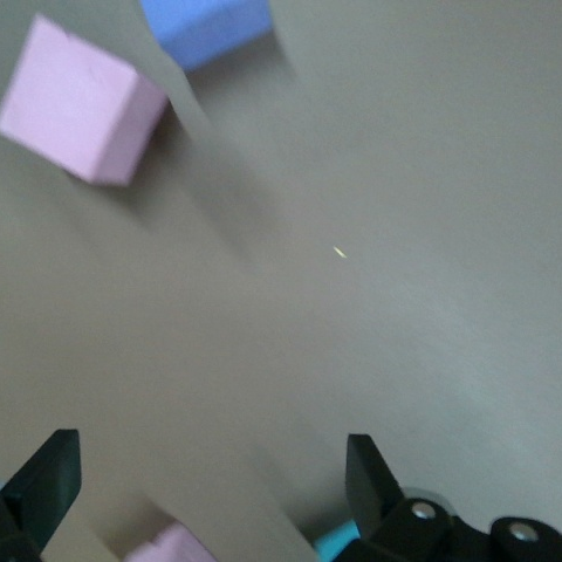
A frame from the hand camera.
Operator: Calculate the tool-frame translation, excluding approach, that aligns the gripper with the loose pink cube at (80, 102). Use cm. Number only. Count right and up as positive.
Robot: (-7.5, 15.2)
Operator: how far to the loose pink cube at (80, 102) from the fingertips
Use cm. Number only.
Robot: 19.0
